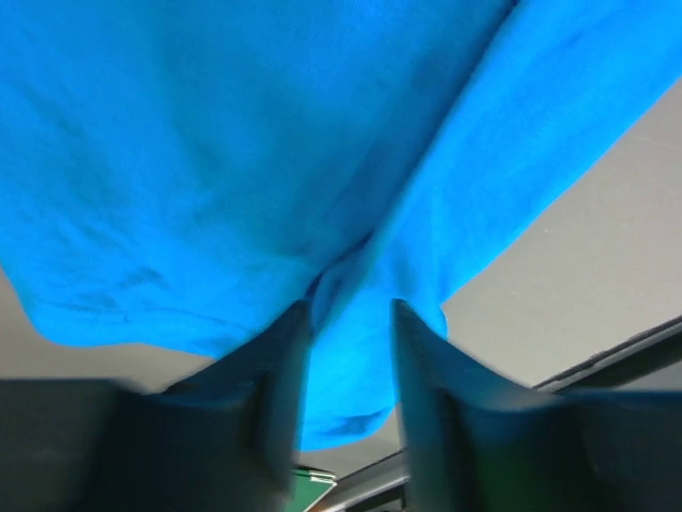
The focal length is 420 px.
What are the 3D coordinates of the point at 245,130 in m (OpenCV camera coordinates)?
(-0.029, -0.036, 0.120)

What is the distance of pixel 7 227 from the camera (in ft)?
0.45

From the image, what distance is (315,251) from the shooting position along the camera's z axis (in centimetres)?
15.2

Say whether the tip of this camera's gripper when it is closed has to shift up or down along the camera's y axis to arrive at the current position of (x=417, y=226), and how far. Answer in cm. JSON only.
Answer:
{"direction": "up", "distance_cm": 2.9}

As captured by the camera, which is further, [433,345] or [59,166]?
[59,166]

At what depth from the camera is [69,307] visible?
15.7 centimetres

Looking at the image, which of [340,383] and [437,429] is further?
[340,383]

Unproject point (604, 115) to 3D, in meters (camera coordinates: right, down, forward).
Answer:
(0.077, -0.042, 0.122)

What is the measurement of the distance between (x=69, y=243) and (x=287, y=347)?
0.322 feet

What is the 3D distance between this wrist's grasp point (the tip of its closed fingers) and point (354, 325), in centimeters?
2.0

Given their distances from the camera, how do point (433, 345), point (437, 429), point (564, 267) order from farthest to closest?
1. point (564, 267)
2. point (433, 345)
3. point (437, 429)

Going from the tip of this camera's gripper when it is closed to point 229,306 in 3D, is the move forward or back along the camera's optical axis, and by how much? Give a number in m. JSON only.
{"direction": "forward", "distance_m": 0.032}

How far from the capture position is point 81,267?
5.93 inches

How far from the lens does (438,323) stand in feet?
0.57

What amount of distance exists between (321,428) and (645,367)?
19.3cm

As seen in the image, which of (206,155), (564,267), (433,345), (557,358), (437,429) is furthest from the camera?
(557,358)

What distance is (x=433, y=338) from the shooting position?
4.07 inches

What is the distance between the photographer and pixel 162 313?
18.0 centimetres

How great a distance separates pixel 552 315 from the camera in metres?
0.20

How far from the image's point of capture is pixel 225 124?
0.390 feet

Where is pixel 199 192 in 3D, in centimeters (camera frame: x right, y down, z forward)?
(-4.7, -2.1, 13.4)

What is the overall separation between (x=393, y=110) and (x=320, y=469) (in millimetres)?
307

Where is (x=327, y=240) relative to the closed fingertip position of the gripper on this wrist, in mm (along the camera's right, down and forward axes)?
(-8, -25, 0)

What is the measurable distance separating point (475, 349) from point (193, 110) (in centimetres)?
17.8

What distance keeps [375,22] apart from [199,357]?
183 millimetres

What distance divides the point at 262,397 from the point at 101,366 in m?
0.19

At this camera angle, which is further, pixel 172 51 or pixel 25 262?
pixel 25 262
